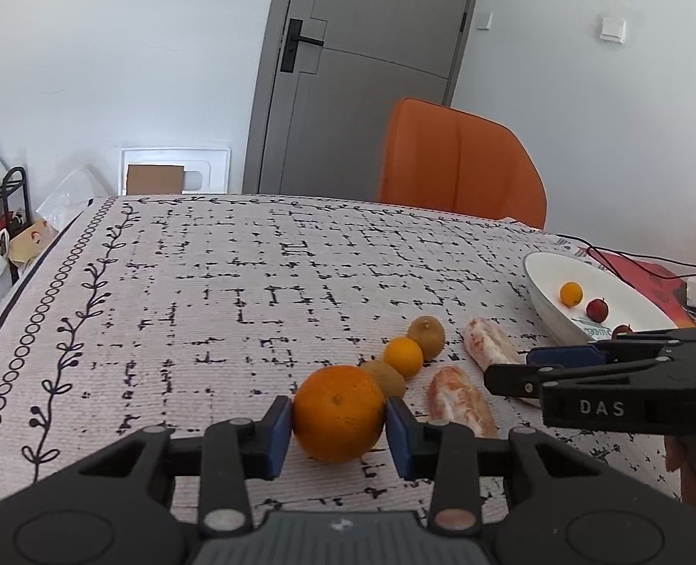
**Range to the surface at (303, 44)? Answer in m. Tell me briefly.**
1.382 meters from the camera.

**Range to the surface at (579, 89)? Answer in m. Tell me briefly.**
1.009 meters from the camera.

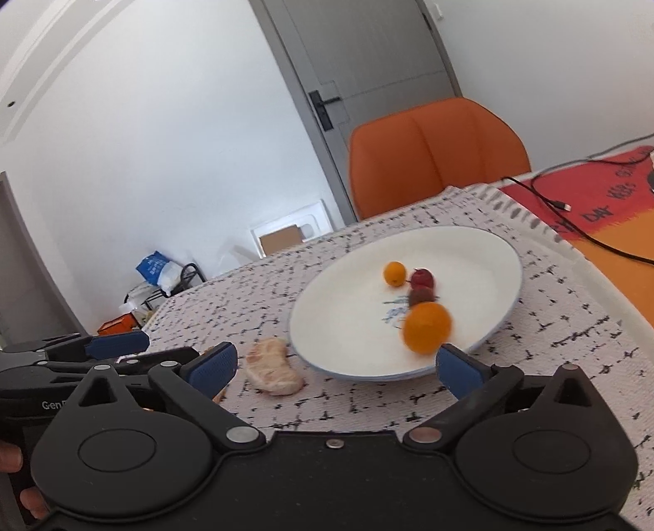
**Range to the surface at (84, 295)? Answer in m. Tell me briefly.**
2.141 meters from the camera.

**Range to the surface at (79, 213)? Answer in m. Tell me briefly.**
1.813 meters from the camera.

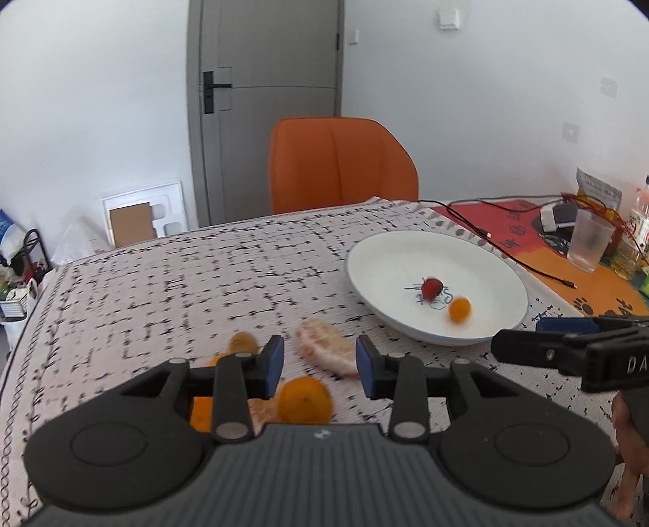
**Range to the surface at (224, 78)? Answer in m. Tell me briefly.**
1.286 meters from the camera.

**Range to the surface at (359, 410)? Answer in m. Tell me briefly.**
0.207 meters from the camera.

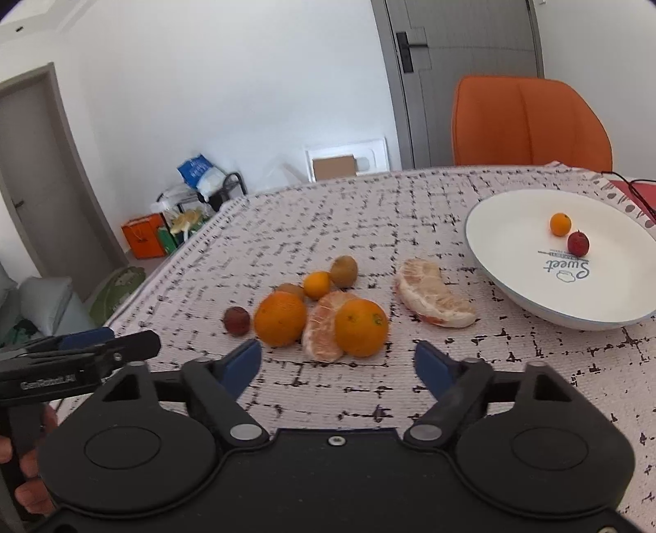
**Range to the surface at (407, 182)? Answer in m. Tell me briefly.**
0.450 meters from the camera.

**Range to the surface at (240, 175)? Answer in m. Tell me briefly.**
1.859 meters from the camera.

